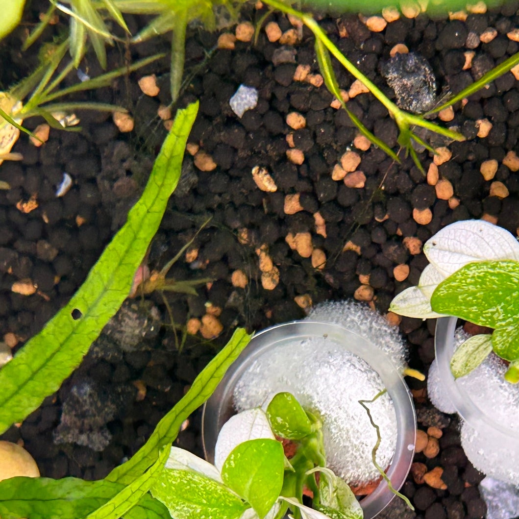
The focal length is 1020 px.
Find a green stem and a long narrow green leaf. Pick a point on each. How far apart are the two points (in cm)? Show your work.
Green stem: pixel (508, 63), depth ≈ 21.7 cm
Long narrow green leaf: pixel (338, 95), depth ≈ 21.8 cm
Offset across the image ≈ 3.7 cm
Depth offset = 21.8 - 21.7 = 0.1 cm
Distance = √(offset across the image² + depth offset²) = √(3.7² + 0.1²) = 3.7 cm
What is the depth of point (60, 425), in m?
0.253
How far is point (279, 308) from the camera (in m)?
0.255
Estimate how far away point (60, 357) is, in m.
0.206
